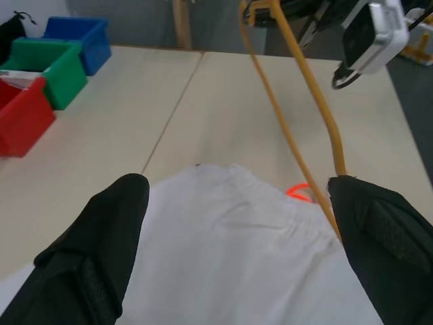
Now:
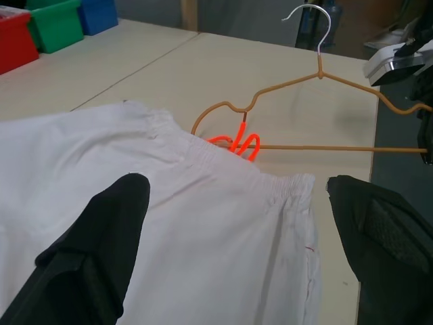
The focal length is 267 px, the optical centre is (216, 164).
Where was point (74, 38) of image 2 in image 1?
[81, 85]
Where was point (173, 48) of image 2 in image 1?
[188, 78]
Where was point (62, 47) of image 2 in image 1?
[73, 97]
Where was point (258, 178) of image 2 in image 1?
hidden
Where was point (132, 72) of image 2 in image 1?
[167, 118]
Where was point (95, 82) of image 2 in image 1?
[139, 139]
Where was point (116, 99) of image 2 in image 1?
[174, 157]
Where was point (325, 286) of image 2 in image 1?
out of view
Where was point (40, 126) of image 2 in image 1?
hidden
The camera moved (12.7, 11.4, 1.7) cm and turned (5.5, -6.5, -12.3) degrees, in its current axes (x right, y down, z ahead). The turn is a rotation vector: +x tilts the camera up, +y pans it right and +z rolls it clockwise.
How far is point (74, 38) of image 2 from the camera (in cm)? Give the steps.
In image 1: (81, 85)
Lens distortion: small
Corrected for the turn = (81, 85) rotated by (-5.5, 6.5, 12.3) degrees = (135, 93)
Disparity in x = 135 - 74 = 61 px
Pixels from centre = 135 - 216 = -81 px
Depth = (focal length * move right - pixels from centre * move ahead) / disparity = (267 * 12.7 - (-81) * 1.7) / 61 = (3390.9 - (-137.7)) / 61 = 3528.6 / 61 = 57.8 cm
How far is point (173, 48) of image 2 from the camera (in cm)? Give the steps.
In image 1: (188, 78)
Lens distortion: small
Corrected for the turn = (188, 78) rotated by (-5.5, 6.5, 12.3) degrees = (234, 105)
Disparity in x = 234 - 173 = 61 px
Pixels from centre = 234 - 216 = 18 px
Depth = (focal length * move right - pixels from centre * move ahead) / disparity = (267 * 12.7 - 18 * 1.7) / 61 = (3390.9 - 30.6) / 61 = 3360.3 / 61 = 55.1 cm
